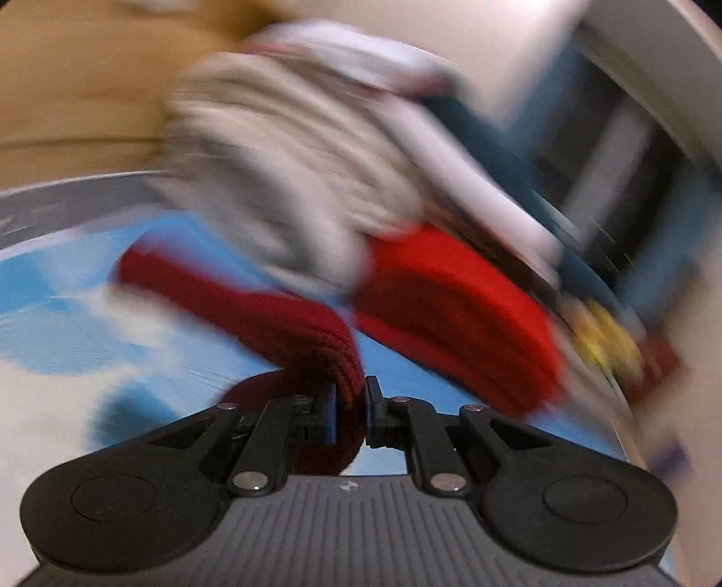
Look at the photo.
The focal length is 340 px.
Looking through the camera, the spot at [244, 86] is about 0.638 metres away.
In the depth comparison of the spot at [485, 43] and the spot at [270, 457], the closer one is the spot at [270, 457].
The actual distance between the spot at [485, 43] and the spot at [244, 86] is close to 1.070 metres.
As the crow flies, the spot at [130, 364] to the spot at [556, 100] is 2.255 metres.
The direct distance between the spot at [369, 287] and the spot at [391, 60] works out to 0.521 metres.
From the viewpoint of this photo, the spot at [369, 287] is 0.695 metres away.
